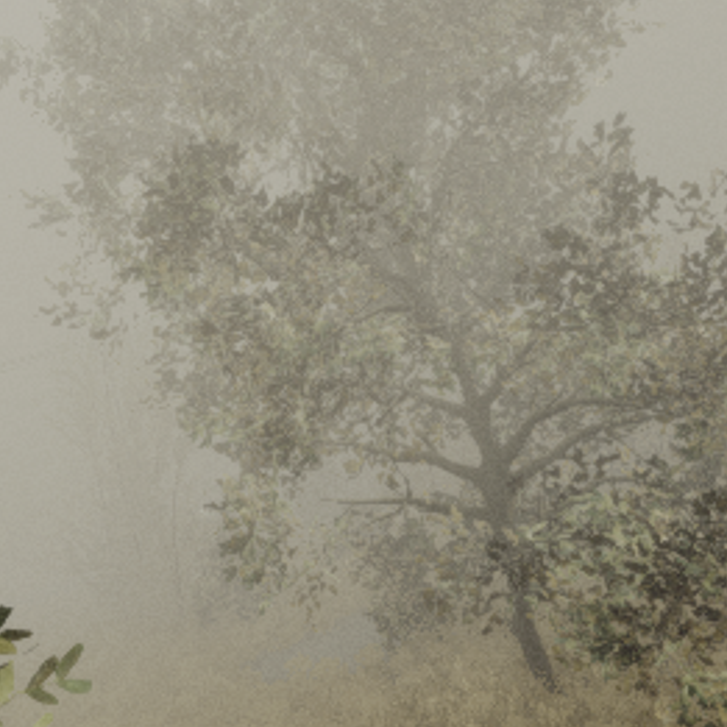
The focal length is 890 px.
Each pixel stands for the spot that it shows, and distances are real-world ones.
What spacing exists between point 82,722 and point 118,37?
15.0m

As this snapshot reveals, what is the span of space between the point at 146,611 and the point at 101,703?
294 inches

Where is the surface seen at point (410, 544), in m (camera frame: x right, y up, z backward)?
(0.73, -3.37, -18.44)

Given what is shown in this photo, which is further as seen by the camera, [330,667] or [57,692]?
[57,692]

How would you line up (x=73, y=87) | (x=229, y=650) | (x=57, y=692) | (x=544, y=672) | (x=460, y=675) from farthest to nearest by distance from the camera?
(x=57, y=692), (x=229, y=650), (x=460, y=675), (x=544, y=672), (x=73, y=87)

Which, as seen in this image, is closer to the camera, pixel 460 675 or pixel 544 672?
pixel 544 672

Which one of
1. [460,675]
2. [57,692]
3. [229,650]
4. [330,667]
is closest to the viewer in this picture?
[460,675]

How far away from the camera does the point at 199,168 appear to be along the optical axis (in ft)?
32.3

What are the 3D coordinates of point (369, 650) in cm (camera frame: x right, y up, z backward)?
(-11, -577, -1980)

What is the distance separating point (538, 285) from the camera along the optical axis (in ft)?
39.3

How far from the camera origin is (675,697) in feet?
45.5

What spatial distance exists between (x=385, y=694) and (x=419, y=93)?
11112 millimetres

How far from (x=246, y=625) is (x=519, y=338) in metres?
16.8

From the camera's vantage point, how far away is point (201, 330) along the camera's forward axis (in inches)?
405

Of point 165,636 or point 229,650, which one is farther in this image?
point 165,636

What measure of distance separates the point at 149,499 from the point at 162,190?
67.8 feet

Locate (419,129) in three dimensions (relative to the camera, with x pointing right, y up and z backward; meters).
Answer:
(1.00, 4.77, -17.61)

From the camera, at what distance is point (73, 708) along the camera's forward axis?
2217cm

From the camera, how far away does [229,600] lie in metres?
27.3

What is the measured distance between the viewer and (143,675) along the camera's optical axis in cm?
2394

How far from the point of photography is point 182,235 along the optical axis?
10.8m
